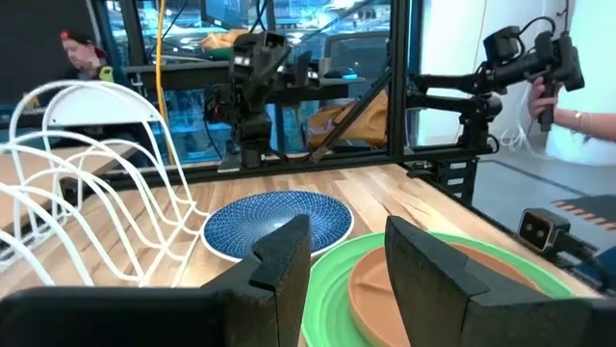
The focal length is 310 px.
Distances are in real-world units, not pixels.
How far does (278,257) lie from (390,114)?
32.89 inches

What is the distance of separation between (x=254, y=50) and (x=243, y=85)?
0.230 ft

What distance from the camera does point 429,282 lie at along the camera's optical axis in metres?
0.07

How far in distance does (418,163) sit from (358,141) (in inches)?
7.54

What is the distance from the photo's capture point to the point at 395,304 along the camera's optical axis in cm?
34.6

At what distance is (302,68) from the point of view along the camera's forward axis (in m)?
0.60

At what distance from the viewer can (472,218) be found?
53.5 centimetres

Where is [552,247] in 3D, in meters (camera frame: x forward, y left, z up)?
(0.422, -0.332, -0.097)

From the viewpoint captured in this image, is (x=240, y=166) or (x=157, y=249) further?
(x=240, y=166)

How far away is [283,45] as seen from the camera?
599 mm

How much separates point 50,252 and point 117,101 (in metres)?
0.27

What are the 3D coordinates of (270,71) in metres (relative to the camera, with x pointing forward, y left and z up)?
(0.562, 0.072, 0.189)

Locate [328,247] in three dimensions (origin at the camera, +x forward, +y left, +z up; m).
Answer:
(0.417, -0.024, -0.095)

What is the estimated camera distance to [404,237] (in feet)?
0.28

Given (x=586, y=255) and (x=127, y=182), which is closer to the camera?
(x=586, y=255)

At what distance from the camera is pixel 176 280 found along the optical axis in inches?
16.01

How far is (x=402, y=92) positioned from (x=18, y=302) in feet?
2.85

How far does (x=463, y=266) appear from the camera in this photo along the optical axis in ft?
0.22

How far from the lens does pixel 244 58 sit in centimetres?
58.2

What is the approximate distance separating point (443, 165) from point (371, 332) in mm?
788

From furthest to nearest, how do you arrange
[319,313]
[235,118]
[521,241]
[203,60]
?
[203,60] > [235,118] > [521,241] > [319,313]

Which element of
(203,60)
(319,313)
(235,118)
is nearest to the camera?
(319,313)

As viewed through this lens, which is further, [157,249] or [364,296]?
[157,249]
